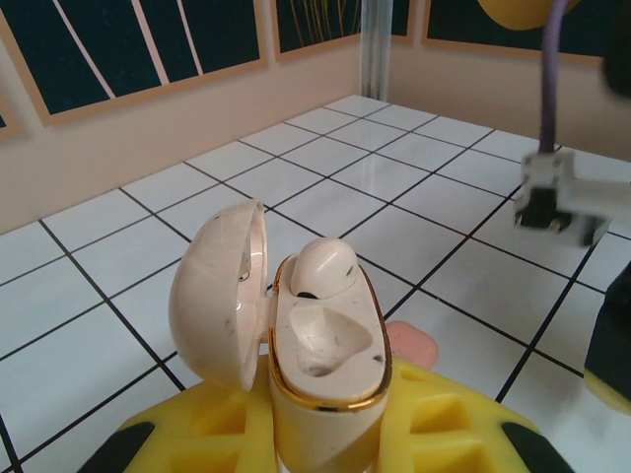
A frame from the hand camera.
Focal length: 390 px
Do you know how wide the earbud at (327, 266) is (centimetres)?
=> around 1.5 cm
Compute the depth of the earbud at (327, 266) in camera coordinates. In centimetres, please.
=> around 8.6 cm
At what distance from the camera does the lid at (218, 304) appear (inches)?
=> around 2.5 in
